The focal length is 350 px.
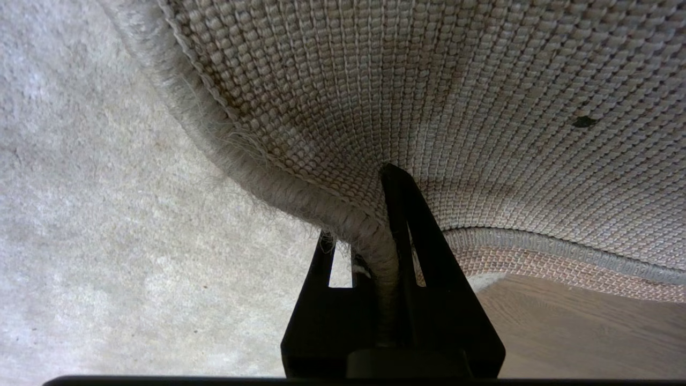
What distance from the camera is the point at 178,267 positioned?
0.277m

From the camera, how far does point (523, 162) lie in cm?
15.8

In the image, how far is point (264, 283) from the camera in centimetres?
30.6

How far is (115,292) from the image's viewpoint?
0.978ft

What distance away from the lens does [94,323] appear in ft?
1.106

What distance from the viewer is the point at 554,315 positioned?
0.376 meters

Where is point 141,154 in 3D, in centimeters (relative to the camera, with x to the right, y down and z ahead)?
(-11.2, -2.4, 19.0)

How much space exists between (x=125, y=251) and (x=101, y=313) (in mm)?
118

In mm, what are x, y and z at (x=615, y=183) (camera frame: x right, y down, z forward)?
(123, -7, 159)

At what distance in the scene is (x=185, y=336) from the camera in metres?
0.379

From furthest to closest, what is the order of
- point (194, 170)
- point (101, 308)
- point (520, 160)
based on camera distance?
point (101, 308) > point (194, 170) > point (520, 160)

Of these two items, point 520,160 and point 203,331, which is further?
point 203,331

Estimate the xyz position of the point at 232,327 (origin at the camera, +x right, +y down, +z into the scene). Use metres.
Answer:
(-0.120, 0.138, 0.371)

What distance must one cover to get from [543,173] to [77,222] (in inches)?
10.92

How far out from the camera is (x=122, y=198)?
0.215 meters

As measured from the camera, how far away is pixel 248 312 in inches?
13.69

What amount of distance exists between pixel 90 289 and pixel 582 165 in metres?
0.359

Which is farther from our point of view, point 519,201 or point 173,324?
point 173,324

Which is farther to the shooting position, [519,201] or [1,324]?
[1,324]

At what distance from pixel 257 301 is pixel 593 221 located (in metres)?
0.274

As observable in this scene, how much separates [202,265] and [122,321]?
138 millimetres

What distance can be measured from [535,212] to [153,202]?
0.222 meters

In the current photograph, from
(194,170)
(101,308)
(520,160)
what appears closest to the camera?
(520,160)
